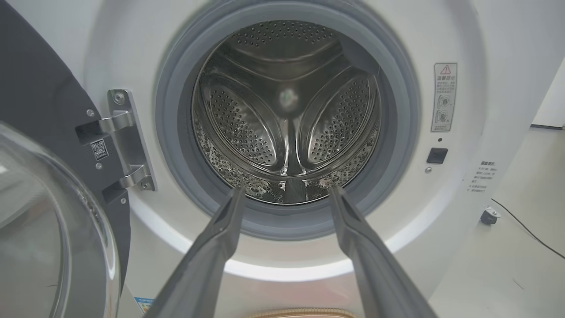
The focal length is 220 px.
Need the farther of the surface at x=408, y=148 and the surface at x=433, y=227 from the camera. Format: JSON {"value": "surface at x=433, y=227"}
Need the farther of the surface at x=422, y=142 and the surface at x=126, y=19 from the camera. Format: JSON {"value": "surface at x=422, y=142"}
How far into the scene is the surface at x=162, y=80, counting from the camera? I need it in inches. Format: JSON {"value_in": 9.6}
distance from the surface at x=361, y=50 to the surface at x=162, y=80? I need it in inches. Format: JSON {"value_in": 9.1}
Can you tell how far the surface at x=361, y=50 is from the camera? I need it in inches. Format: JSON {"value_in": 9.7}
the depth at the surface at x=114, y=30? I need it in inches. Format: JSON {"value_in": 8.4}
How far apart are the surface at x=114, y=30 and the surface at x=126, y=19 in real space, point to point? I need it in inches. Format: JSON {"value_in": 0.7}
